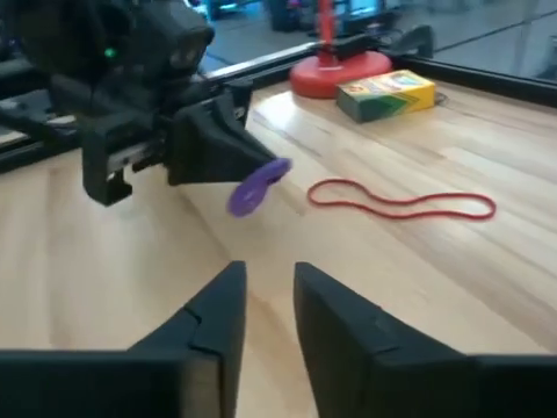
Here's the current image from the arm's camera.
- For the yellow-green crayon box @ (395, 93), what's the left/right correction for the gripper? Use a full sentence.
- With respect to the gripper tips, the lateral displacement of the yellow-green crayon box @ (395, 93) is 0.169 m right.
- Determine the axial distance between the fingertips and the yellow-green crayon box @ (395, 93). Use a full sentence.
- To be level with the yellow-green crayon box @ (395, 93), the gripper must still advance 0.360 m.
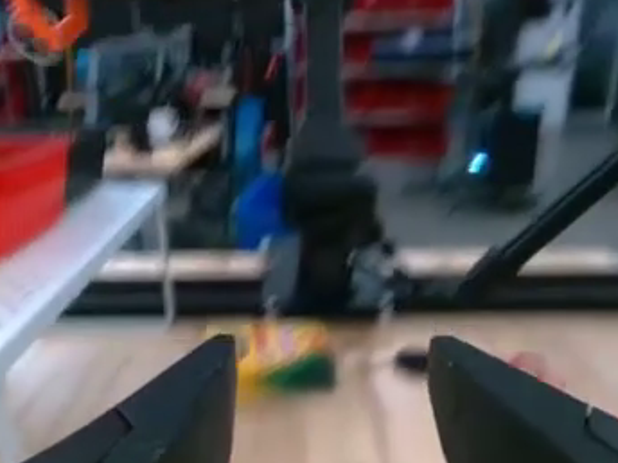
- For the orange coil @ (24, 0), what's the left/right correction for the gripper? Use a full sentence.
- With respect to the gripper tips, the lateral displacement of the orange coil @ (24, 0) is 0.134 m left.
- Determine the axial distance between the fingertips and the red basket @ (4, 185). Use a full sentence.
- To be level with the red basket @ (4, 185), the gripper must still advance 0.221 m.
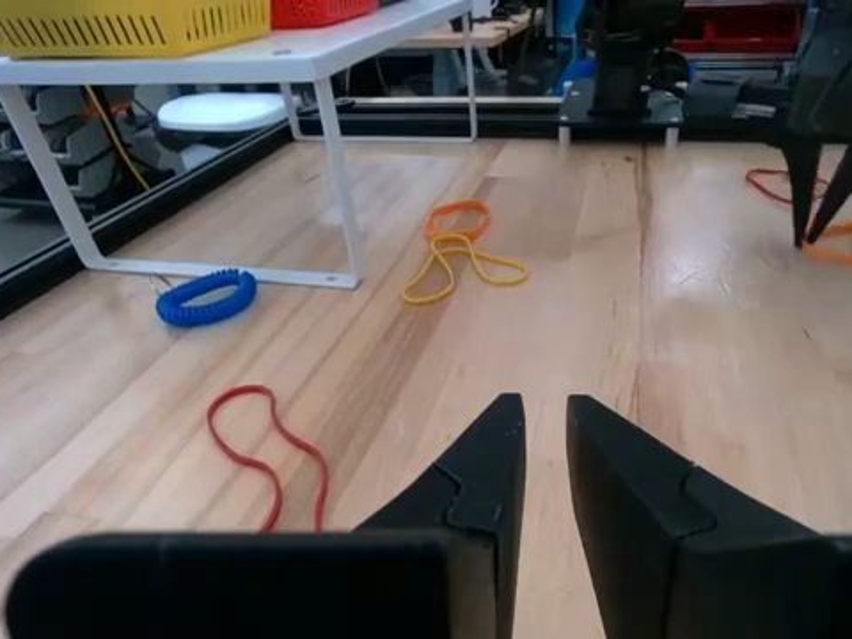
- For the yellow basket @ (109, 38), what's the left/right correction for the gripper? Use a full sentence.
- With respect to the gripper tips, the lateral displacement of the yellow basket @ (109, 38) is 0.213 m left.
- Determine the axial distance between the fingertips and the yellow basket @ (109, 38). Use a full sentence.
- To be level with the yellow basket @ (109, 38), the gripper must still advance 0.235 m.
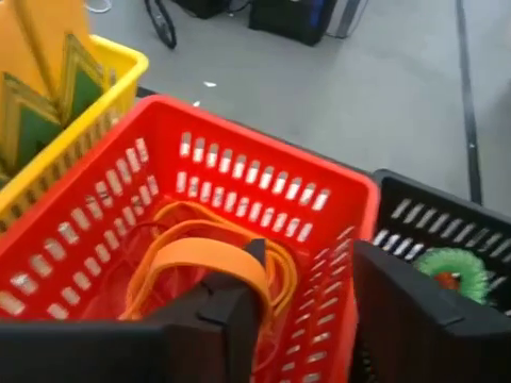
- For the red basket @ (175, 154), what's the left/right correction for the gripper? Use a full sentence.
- With respect to the gripper tips, the lateral displacement of the red basket @ (175, 154) is 0.064 m left.
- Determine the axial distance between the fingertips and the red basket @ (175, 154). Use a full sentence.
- To be level with the red basket @ (175, 154), the gripper must still advance 0.071 m.
